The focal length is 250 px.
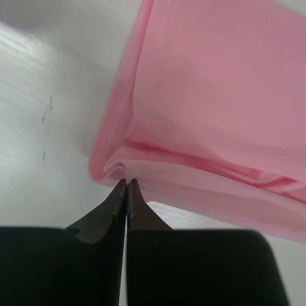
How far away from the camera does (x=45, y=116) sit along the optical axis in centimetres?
18.6

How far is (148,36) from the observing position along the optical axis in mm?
192

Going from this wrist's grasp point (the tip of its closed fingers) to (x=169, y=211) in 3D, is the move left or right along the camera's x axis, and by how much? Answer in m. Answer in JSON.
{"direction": "right", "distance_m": 0.032}

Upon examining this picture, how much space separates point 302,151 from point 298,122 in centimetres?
3.4

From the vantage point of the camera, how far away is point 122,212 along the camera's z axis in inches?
3.88

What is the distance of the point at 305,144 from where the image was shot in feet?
0.881

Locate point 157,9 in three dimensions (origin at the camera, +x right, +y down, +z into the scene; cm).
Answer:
(0.3, -10.6, 18.5)

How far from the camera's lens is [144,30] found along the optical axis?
0.189 meters

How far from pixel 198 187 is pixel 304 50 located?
158 mm

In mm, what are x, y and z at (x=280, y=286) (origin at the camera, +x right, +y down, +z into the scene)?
(16, 16, 31)

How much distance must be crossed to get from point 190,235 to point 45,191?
199 millimetres

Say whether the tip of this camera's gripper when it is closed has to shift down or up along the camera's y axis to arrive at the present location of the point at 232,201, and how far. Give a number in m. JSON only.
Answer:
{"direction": "down", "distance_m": 0.032}

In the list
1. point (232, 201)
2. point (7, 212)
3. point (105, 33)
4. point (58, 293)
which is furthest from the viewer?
point (232, 201)

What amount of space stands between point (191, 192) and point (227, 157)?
1.88 inches

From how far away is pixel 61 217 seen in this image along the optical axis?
0.719ft

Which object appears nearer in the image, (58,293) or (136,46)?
(58,293)

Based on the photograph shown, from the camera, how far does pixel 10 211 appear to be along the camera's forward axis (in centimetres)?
20.3

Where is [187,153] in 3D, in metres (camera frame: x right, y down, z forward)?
(0.031, 0.000, 0.230)

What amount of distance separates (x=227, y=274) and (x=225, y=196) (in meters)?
0.236

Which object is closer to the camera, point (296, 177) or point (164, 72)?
point (164, 72)

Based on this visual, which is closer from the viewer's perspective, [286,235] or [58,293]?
[58,293]

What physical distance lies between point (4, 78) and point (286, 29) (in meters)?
0.233

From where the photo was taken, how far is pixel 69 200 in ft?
0.708

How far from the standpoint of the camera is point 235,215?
271mm

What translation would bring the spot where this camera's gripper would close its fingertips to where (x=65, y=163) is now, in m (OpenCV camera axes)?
(-0.057, -0.010, 0.055)

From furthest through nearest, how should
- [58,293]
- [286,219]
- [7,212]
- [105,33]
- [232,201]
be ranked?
[286,219], [232,201], [7,212], [105,33], [58,293]

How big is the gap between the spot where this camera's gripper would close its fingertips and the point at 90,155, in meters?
0.071
